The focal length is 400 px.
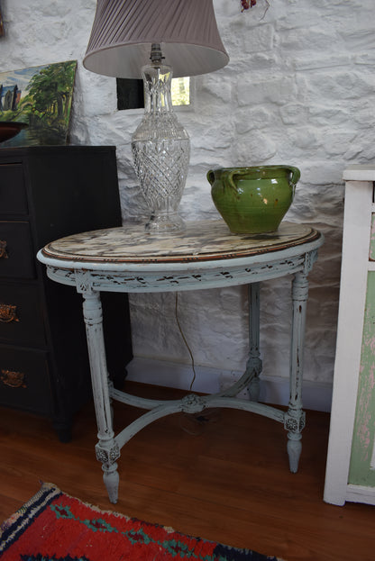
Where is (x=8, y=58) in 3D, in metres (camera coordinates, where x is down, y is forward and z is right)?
(-1.06, 1.89, -0.85)

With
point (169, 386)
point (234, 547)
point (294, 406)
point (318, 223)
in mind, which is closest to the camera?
point (234, 547)

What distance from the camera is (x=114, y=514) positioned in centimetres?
123

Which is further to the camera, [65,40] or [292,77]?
[65,40]

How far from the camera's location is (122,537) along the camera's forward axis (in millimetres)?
1157

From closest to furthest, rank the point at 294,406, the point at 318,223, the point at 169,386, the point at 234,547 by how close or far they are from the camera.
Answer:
the point at 234,547 → the point at 294,406 → the point at 318,223 → the point at 169,386

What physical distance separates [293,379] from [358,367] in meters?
0.22

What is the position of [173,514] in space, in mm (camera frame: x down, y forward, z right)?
(724, 1231, -43)

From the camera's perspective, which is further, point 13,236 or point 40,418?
point 40,418

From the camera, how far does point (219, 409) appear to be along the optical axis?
178cm

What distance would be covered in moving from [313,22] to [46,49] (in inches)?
45.6

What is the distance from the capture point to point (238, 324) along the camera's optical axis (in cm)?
178

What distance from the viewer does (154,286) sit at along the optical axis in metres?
1.00

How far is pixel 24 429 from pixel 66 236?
0.85m

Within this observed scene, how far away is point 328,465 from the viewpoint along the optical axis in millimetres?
1213

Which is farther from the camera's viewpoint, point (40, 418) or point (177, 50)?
point (40, 418)

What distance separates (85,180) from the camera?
1566 millimetres

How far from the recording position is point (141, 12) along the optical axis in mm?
1033

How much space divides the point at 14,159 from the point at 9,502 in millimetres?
1124

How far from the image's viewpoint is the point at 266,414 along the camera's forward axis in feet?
4.59

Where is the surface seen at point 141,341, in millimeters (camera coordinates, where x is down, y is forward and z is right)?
(308, 2002, -229)

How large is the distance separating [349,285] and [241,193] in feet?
1.26

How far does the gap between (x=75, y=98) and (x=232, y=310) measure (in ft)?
3.88
